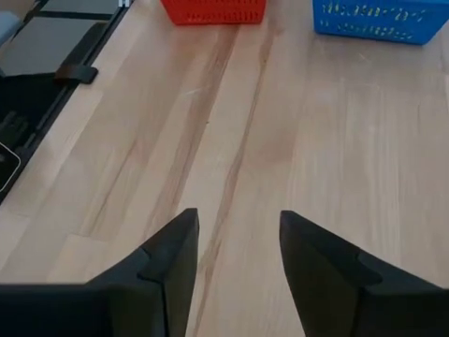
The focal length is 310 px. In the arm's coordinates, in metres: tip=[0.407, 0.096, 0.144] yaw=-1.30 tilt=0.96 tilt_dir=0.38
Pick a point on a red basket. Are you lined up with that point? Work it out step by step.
Red basket: pixel (194, 15)
Where the gripper would land if lowered straight down: (259, 302)
Error right in the image ~ -0.055 m
Error up in the image ~ 0.352 m
Image right, in the arm's axes = (cos(yaw), sin(yaw)) = (cos(-1.30), sin(-1.30)) = (0.267, -0.964)
Image up, in the arm's axes = (-sin(yaw), cos(yaw)) = (0.964, 0.267)
Move = error right * image right + error up * image up = -0.055 * (0.267, -0.964) + 0.352 * (0.964, 0.267) = (0.325, 0.147) m
Target = tip + move = (0.407, 0.096) + (0.325, 0.147) = (0.732, 0.243) m
Length of the move = sqrt(0.325**2 + 0.147**2) = 0.357 m
Lined up (within 0.02 m)? 0.357 >= 0.02, so no
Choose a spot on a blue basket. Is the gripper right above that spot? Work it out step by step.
Blue basket: pixel (405, 21)
Where the gripper would land if lowered straight down: (259, 302)
Error right in the image ~ 0.180 m
Error up in the image ~ 0.267 m
Image right, in the arm's axes = (cos(yaw), sin(yaw)) = (cos(-1.30), sin(-1.30)) = (0.267, -0.964)
Image up, in the arm's axes = (-sin(yaw), cos(yaw)) = (0.964, 0.267)
Move = error right * image right + error up * image up = 0.180 * (0.267, -0.964) + 0.267 * (0.964, 0.267) = (0.305, -0.102) m
Target = tip + move = (0.407, 0.096) + (0.305, -0.102) = (0.712, -0.006) m
Length of the move = sqrt(0.305**2 + (-0.102)**2) = 0.322 m
Lined up (within 0.02 m)? 0.322 >= 0.02, so no
